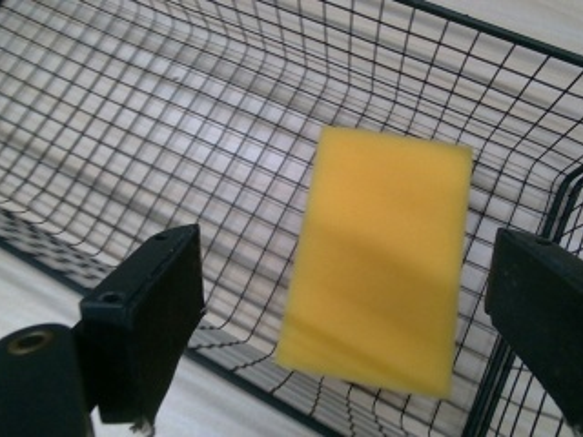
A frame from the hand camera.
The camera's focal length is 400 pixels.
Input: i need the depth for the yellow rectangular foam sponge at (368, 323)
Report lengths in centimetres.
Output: Approximately 15.5 cm
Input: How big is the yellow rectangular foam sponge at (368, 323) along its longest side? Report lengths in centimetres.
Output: Approximately 10.4 cm
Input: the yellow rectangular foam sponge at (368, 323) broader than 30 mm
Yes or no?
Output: Yes
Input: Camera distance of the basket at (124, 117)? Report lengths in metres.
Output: Approximately 0.229 m
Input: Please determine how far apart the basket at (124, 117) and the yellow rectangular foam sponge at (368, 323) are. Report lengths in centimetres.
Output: Approximately 17.9 cm
